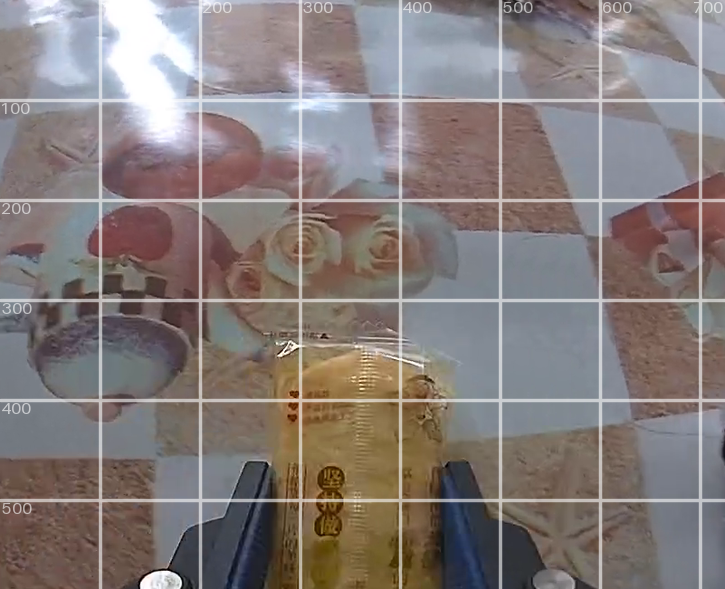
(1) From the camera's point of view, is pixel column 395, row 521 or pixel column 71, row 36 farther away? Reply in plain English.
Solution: The more distant is pixel column 71, row 36.
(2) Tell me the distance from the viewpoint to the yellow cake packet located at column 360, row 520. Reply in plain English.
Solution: 10.2 cm from the camera.
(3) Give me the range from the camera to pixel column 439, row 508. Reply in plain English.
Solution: I'd say 10.7 cm.
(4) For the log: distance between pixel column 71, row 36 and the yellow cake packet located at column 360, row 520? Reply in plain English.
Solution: ~22.3 cm
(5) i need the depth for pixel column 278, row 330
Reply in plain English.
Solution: 14.5 cm, roughly.
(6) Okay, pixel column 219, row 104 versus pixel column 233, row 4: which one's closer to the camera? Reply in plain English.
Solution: That would be pixel column 219, row 104.
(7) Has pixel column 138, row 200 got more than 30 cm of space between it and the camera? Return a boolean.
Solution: False
